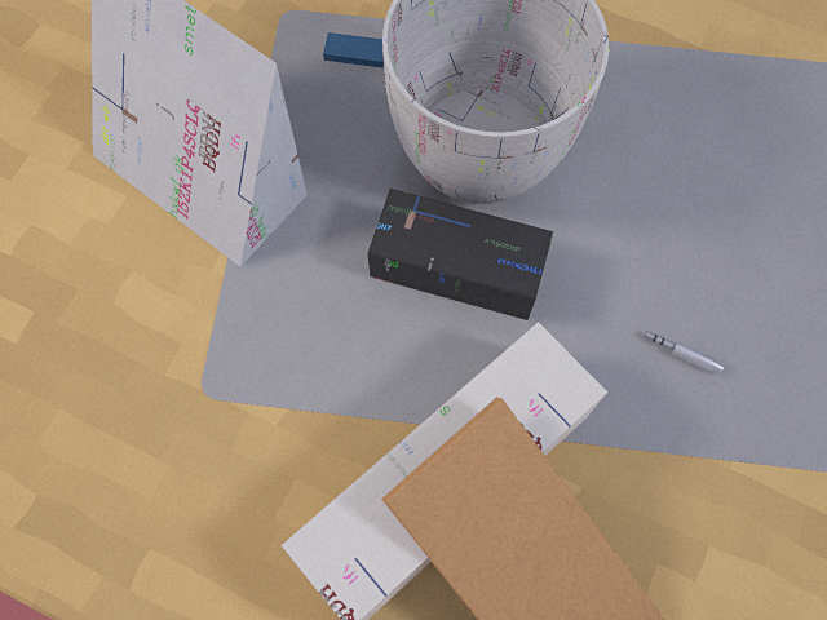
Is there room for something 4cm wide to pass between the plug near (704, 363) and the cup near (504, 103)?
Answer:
yep
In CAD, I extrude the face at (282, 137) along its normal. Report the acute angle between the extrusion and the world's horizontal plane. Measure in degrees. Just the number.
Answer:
0
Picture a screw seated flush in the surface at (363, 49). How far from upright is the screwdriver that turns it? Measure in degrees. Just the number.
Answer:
0
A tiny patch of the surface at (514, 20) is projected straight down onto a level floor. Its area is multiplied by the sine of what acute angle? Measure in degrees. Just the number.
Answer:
7
